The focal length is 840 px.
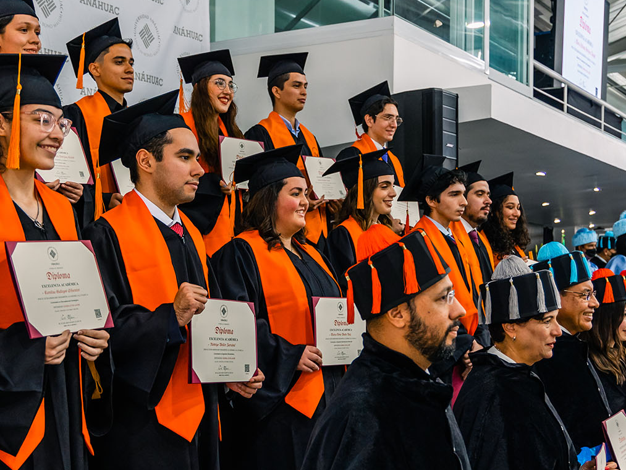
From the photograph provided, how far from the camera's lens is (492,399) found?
8.05 feet

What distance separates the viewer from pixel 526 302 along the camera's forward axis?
106 inches

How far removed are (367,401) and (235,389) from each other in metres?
1.34

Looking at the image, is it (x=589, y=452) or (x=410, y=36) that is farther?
(x=410, y=36)

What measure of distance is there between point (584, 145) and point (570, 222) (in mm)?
10129

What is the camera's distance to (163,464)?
2771 mm

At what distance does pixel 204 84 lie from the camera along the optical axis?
463 cm

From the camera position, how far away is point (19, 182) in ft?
8.42

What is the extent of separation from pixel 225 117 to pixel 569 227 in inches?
709

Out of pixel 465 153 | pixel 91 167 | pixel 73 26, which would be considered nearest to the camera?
pixel 91 167

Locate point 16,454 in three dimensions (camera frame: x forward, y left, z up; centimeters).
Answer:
(222, 81, -60)

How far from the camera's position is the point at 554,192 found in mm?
13542

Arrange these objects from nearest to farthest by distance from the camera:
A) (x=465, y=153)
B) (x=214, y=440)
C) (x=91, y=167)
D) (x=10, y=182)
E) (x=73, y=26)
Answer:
(x=10, y=182) → (x=214, y=440) → (x=91, y=167) → (x=73, y=26) → (x=465, y=153)

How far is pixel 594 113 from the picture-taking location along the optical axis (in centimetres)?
1258

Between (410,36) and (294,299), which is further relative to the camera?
(410,36)

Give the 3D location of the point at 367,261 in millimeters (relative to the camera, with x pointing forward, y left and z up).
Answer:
(2085, -135, -67)

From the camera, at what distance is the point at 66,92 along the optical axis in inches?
218

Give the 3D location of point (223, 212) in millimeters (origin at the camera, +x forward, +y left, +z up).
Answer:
(4253, 457, 114)

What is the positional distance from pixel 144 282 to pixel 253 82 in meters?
3.96

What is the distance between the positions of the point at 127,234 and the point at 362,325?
1.14m

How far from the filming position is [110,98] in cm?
426

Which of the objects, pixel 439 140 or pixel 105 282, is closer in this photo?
pixel 105 282

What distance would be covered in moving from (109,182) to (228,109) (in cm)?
104
